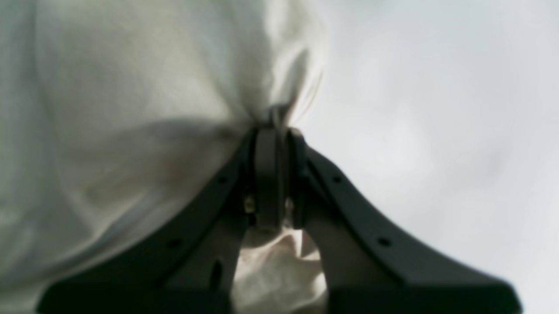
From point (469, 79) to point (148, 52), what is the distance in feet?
0.50

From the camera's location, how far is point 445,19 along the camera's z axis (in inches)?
4.46

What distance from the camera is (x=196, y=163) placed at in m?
0.12

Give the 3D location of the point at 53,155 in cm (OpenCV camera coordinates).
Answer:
(-10.4, -0.1, 10.8)

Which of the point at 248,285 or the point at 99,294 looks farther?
the point at 248,285

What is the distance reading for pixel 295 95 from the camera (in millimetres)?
109

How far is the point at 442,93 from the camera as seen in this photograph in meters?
0.12

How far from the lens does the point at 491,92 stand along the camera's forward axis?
0.394ft

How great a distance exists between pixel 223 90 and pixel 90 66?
0.187 feet

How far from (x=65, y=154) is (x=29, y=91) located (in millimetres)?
30

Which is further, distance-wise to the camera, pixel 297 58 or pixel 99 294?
pixel 297 58

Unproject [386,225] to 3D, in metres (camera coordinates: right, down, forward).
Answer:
(0.028, 0.018, 0.063)

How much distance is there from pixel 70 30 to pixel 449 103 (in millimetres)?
178

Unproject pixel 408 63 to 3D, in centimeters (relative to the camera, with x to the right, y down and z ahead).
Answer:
(6.3, -4.6, 11.8)

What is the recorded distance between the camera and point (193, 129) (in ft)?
0.37

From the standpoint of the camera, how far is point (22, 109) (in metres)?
0.10

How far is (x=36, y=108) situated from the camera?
0.342 feet

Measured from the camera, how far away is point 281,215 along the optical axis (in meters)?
0.10

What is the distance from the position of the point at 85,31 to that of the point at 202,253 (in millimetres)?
106

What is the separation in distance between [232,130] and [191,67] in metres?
0.03

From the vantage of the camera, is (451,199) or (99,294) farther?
(451,199)
